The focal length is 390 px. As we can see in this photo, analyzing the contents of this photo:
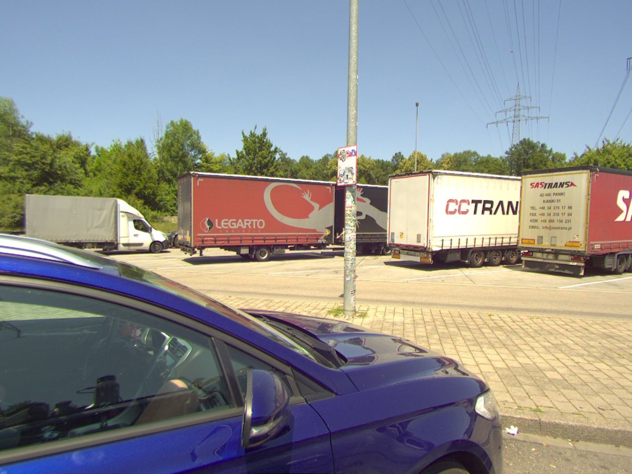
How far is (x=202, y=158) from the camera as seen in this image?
137 feet

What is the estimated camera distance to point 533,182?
16218 mm

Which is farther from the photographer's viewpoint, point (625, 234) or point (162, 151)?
point (162, 151)

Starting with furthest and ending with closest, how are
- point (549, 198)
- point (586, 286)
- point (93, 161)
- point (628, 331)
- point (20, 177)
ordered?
point (93, 161), point (20, 177), point (549, 198), point (586, 286), point (628, 331)

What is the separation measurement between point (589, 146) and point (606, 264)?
30442 mm

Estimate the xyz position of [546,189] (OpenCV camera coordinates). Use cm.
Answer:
(905, -182, 1575)

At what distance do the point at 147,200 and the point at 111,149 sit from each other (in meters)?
10.1

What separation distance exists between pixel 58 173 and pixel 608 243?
4190 centimetres

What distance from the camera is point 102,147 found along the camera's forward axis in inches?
1723

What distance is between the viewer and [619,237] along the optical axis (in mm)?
16314

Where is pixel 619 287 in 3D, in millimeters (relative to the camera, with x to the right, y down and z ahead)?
(9385, 1500, 12467)

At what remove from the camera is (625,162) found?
3737 centimetres

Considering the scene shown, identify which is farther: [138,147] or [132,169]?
[138,147]

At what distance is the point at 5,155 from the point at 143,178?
507 inches

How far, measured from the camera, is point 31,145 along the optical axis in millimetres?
36041

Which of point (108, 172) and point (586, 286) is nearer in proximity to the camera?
point (586, 286)

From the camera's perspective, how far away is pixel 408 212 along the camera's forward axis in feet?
55.6

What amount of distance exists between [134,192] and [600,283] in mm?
36006

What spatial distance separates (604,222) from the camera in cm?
1558

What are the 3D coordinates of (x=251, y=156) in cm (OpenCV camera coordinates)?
(-742, -882, 4418)

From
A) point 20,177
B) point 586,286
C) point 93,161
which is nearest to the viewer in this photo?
point 586,286

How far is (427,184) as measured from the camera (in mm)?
16017

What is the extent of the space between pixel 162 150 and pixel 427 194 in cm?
3699
